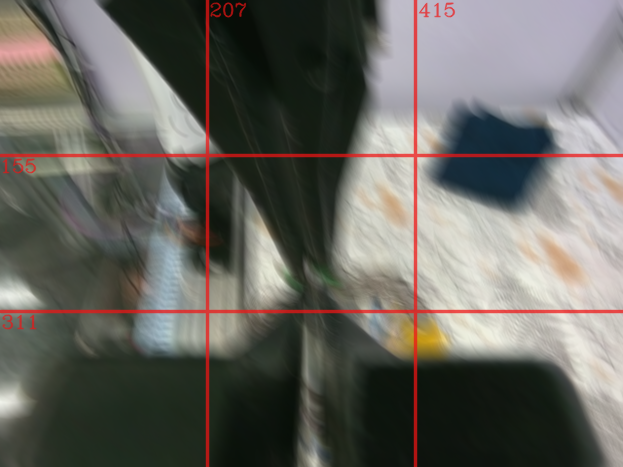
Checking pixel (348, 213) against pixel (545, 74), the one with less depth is pixel (348, 213).
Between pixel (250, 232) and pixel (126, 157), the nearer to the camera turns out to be pixel (250, 232).
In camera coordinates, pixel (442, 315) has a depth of 0.51 metres.
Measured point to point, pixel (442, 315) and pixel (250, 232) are 0.31 metres apart.
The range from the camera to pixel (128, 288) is 0.54 metres.
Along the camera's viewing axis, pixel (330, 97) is 0.11 metres out.
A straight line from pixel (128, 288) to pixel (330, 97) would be 0.52 metres long.
